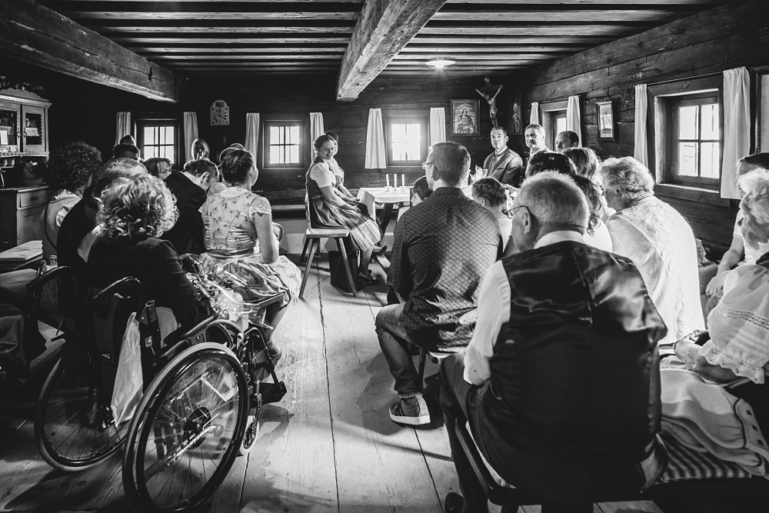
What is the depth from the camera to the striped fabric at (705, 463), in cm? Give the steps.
Edge pixels: (664, 472), (752, 476)
Actual size parallel to the image plane ≈ 25.4 cm
Size in pixels = √((752 - 664)² + (476 - 472)²) = 88 px
Focal length ≈ 580 px
Distance from the camera = focal length · actual size / size in pixels = 580 · 25.4 / 88 = 167.4 cm
